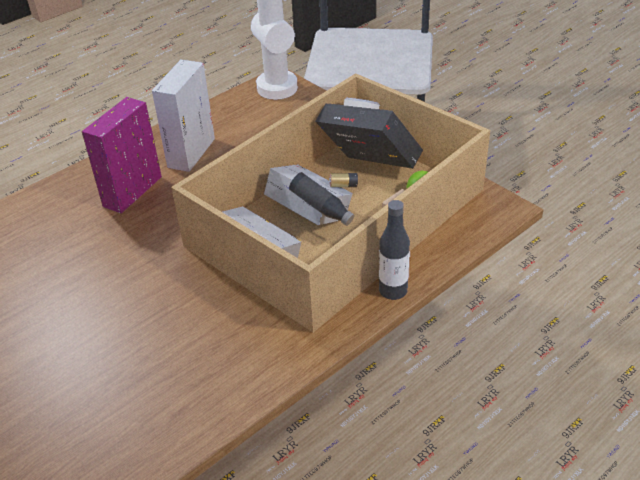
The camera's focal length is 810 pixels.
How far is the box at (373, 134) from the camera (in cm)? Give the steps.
Actual size ≈ 23.8 cm
Endpoints: (319, 125), (416, 142)
Size in pixels = sqrt((416 - 319)^2 + (142 - 125)^2) = 98 px
Depth = focal length * actual size / size in pixels = 810 * 23.8 / 98 = 196.7 cm
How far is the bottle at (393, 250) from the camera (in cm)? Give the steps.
Actual size ≈ 5.7 cm
Endpoints: (380, 250), (409, 250)
Size in pixels = 409 - 380 = 29 px
Depth = focal length * actual size / size in pixels = 810 * 5.7 / 29 = 159.2 cm
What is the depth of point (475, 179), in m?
1.893
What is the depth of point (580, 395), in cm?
235.4
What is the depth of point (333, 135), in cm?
197.7
